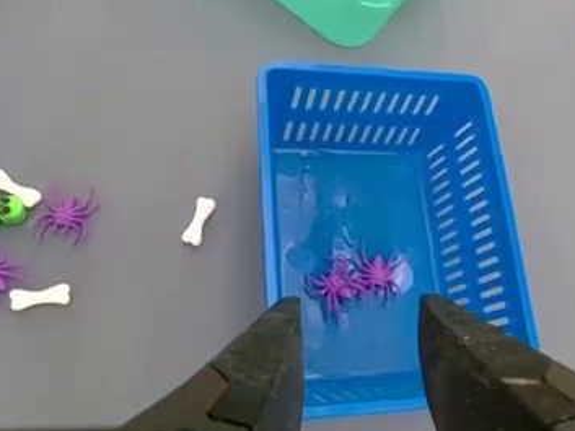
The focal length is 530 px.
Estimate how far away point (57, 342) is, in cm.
23.5
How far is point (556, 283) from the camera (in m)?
0.297
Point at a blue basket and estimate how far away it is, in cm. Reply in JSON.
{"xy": [395, 239], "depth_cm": 28.3}
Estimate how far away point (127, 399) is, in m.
0.234
